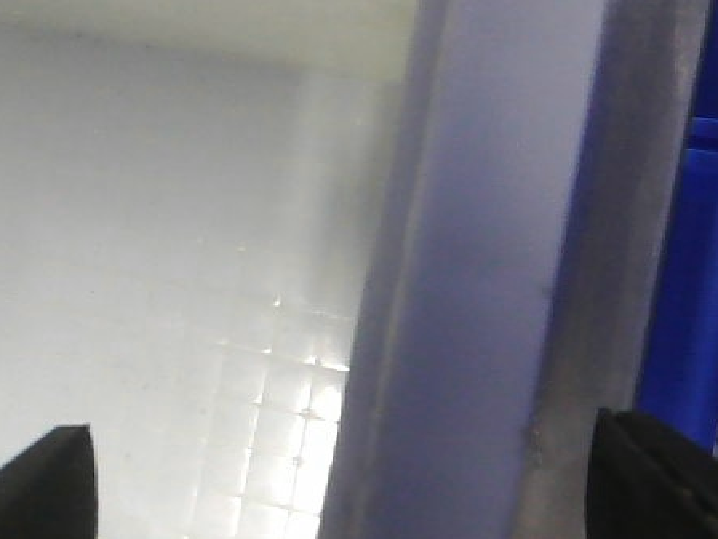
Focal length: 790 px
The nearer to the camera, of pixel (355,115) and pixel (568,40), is pixel (568,40).
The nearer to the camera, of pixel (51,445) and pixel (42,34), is pixel (51,445).
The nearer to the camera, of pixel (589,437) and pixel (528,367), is pixel (528,367).
